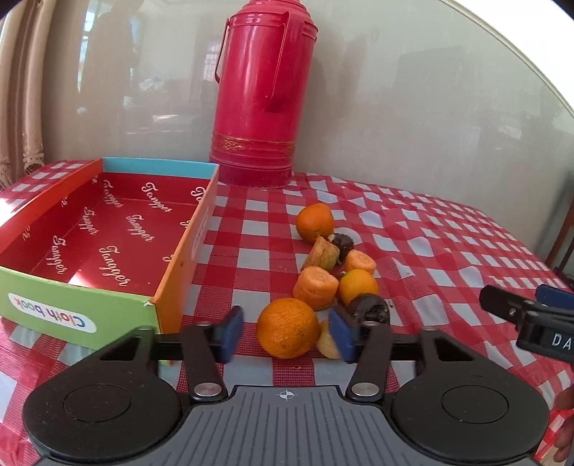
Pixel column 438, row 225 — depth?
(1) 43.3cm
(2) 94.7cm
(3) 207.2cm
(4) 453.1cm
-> (1) 43.3cm
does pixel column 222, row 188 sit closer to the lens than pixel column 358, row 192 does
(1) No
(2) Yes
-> (2) Yes
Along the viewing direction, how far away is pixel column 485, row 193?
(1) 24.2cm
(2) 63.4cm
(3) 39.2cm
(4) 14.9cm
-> (2) 63.4cm
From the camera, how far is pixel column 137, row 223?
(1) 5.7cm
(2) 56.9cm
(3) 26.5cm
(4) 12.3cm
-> (3) 26.5cm
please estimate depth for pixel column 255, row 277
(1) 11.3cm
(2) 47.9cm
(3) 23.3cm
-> (3) 23.3cm
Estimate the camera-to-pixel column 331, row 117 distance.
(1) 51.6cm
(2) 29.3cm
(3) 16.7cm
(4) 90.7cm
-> (1) 51.6cm
